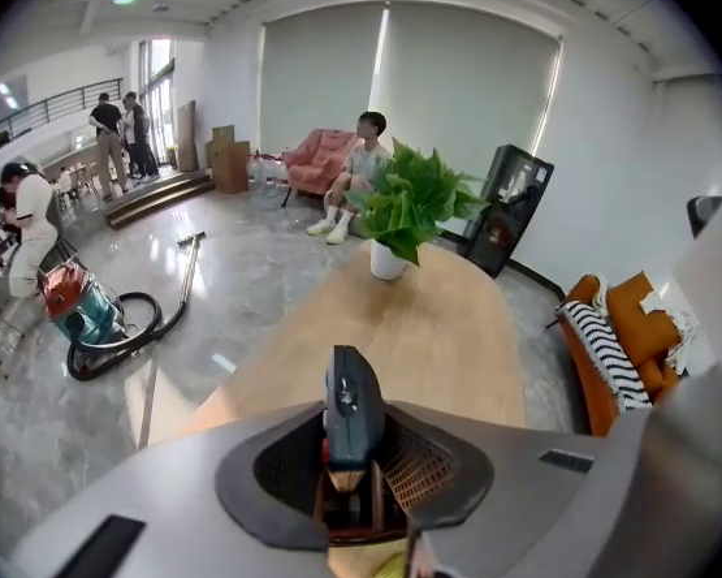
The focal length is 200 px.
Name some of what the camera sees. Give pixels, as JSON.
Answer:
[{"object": "dark remote control", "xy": [354, 393]}, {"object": "small wooden holder", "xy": [347, 514]}]

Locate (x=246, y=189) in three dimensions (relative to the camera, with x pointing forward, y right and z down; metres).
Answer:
(2.454, -1.621, -1.475)

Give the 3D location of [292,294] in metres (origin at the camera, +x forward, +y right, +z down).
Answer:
(1.061, -0.385, 0.030)

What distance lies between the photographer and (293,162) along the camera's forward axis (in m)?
1.845

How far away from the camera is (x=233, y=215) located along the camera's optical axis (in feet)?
5.839

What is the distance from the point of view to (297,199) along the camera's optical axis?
233.5cm

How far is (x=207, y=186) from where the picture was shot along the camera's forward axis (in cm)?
237.1

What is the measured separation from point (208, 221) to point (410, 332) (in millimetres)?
2169

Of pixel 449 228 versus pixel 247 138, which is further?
pixel 247 138

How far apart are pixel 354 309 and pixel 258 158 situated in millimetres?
2922

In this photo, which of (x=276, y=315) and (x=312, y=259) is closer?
(x=276, y=315)

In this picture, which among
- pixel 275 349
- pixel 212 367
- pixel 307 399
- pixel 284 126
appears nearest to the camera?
pixel 307 399

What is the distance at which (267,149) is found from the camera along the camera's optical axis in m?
2.457

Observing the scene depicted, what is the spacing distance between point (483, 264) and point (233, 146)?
326.1 cm

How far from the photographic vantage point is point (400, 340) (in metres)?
0.369

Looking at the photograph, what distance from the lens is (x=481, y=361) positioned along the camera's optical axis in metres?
0.362

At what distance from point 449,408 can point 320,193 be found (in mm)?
2063

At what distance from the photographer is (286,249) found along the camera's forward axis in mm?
1411
